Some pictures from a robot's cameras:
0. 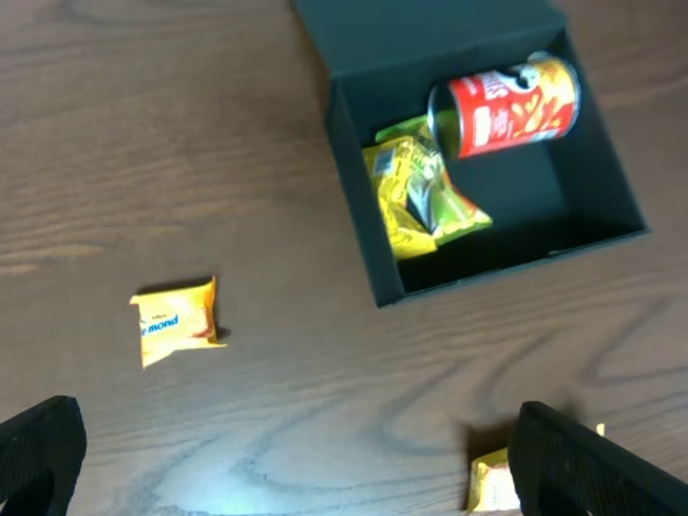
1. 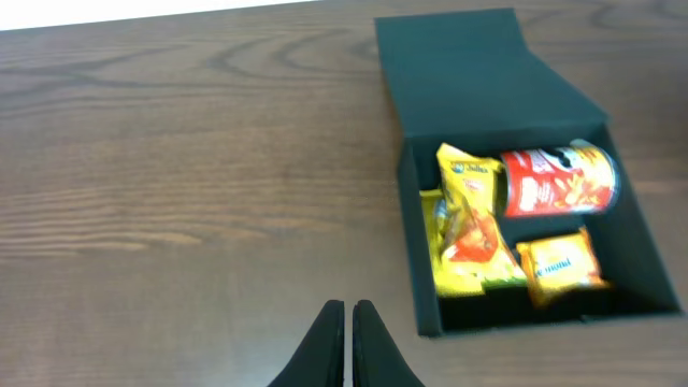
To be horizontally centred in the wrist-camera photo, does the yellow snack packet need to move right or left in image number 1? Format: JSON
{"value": "left"}
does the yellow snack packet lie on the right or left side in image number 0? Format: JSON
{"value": "left"}
